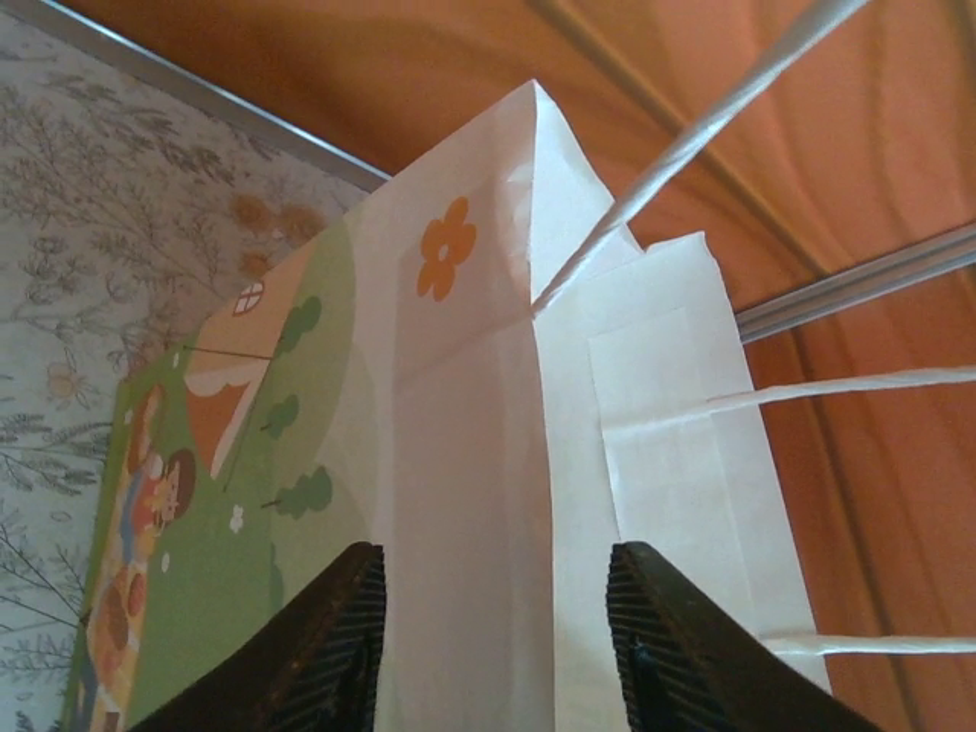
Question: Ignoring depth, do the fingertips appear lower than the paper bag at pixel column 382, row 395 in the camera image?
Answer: yes

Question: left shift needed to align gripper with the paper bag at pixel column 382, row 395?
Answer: yes

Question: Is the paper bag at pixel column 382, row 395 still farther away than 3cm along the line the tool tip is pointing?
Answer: yes

